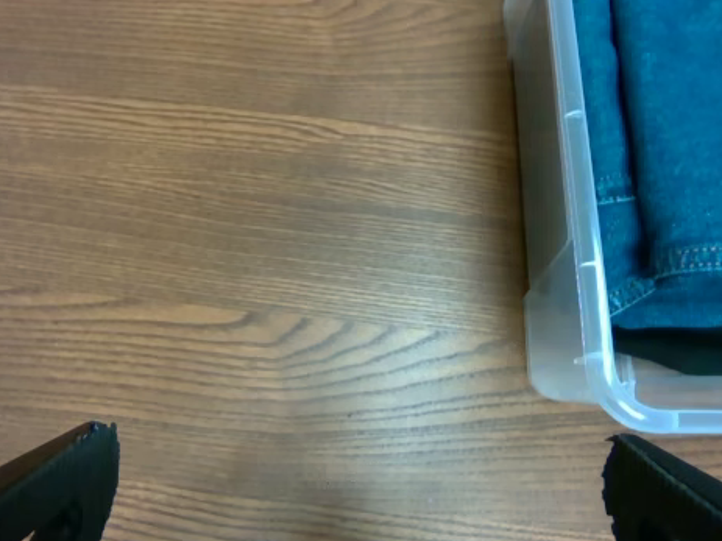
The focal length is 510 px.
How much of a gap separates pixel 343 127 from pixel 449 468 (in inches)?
10.32

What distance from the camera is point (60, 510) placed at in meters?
0.08

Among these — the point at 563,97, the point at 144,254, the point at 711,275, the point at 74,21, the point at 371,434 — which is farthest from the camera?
the point at 74,21

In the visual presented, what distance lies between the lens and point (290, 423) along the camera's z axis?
1.099 ft

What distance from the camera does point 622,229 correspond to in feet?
0.84

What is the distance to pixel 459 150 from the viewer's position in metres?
0.40

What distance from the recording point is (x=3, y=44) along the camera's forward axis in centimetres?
41.4

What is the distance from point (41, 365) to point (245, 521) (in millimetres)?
174

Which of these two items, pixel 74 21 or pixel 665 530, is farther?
pixel 74 21

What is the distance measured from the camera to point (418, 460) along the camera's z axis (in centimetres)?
33.0

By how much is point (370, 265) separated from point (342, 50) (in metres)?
0.19

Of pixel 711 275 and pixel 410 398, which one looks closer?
pixel 711 275

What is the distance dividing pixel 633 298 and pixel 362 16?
0.32 metres

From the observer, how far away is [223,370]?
1.128 ft

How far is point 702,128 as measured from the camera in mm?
253

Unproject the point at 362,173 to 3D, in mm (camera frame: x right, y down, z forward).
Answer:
(1, -74, 388)

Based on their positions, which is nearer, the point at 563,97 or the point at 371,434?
the point at 563,97

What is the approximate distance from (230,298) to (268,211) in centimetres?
7.1

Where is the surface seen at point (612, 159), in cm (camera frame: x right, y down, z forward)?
(13.2, -5.8, 26.6)

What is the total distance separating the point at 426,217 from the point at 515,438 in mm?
167

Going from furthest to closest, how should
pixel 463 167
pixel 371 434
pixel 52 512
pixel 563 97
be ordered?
1. pixel 463 167
2. pixel 371 434
3. pixel 563 97
4. pixel 52 512

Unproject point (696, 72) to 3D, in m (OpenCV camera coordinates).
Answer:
(0.181, -0.107, 0.271)

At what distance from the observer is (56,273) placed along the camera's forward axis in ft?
1.18
